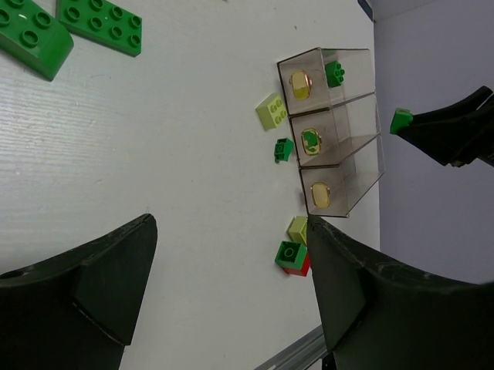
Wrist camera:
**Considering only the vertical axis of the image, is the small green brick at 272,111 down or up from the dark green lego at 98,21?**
down

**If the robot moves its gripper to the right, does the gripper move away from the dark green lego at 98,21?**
yep

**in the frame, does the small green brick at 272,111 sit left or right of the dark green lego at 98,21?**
right

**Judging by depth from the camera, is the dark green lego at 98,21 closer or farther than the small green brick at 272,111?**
closer

